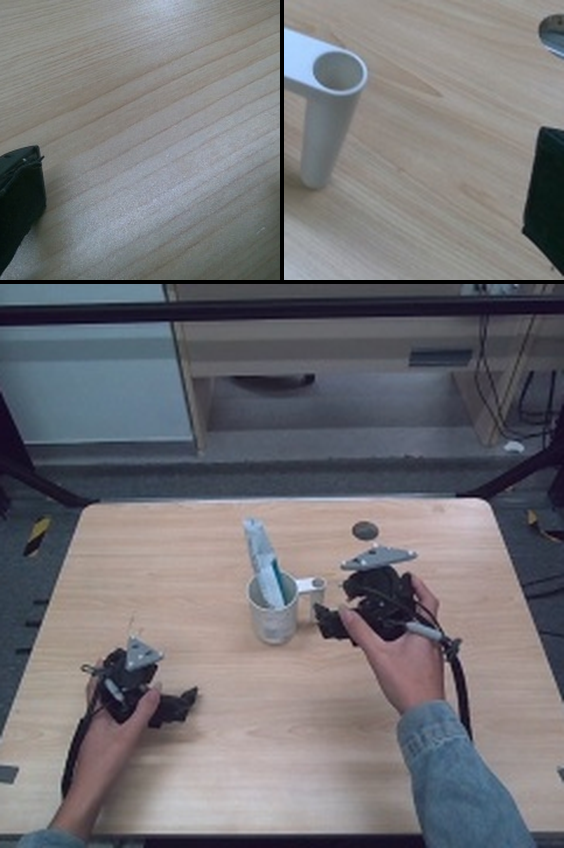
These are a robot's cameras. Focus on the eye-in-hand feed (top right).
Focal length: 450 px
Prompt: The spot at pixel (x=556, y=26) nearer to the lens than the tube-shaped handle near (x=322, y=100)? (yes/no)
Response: No

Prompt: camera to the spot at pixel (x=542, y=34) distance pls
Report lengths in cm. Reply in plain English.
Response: Close to 36.9 centimeters.

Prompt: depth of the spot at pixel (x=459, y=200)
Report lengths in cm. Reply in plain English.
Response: Maybe 26.9 centimeters.

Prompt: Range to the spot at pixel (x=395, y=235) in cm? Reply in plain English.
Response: Somewhere near 24.7 centimeters.

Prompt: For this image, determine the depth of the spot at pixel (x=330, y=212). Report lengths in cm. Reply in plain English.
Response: Around 24.3 centimeters.

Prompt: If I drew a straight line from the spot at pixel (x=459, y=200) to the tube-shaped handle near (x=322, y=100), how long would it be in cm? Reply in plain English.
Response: Just about 12.6 centimeters.

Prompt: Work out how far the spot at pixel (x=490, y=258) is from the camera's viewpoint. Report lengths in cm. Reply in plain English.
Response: About 25.6 centimeters from the camera.

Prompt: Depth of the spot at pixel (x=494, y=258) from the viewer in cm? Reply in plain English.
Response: Roughly 25.7 centimeters from the viewpoint.

